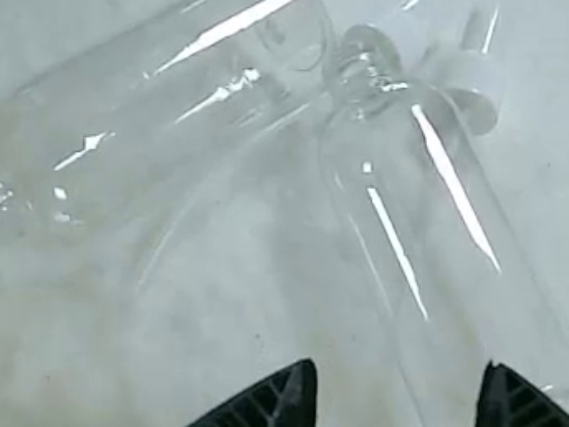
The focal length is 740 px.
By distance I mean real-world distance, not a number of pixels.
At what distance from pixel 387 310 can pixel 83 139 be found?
0.332 ft

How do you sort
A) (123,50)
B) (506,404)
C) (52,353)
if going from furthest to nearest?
1. (123,50)
2. (52,353)
3. (506,404)

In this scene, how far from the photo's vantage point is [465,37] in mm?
266

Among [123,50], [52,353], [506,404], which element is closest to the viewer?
[506,404]

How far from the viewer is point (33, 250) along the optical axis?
0.206m

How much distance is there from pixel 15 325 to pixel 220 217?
60 mm

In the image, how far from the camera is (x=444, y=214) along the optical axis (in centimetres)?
22.6

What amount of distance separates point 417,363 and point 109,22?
0.149 meters

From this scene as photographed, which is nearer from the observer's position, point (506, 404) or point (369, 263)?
point (506, 404)

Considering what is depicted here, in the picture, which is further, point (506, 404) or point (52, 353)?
point (52, 353)

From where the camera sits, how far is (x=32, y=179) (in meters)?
0.218

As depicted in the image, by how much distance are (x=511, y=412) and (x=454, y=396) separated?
0.271ft

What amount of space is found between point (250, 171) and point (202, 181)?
1.5cm

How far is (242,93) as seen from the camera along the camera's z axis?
0.802 ft

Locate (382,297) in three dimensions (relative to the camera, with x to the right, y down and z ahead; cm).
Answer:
(2.8, 2.4, 20.8)

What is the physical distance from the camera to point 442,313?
8.16 inches

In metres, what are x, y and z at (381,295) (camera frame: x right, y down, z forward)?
(0.027, 0.023, 0.208)

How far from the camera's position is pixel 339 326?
20.2 cm

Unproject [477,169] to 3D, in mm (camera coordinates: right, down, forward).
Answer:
(62, -14, 236)

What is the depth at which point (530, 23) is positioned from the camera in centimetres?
27.9

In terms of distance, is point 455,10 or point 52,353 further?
point 455,10

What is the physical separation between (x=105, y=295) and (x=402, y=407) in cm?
8.3

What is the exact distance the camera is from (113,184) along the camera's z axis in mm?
220
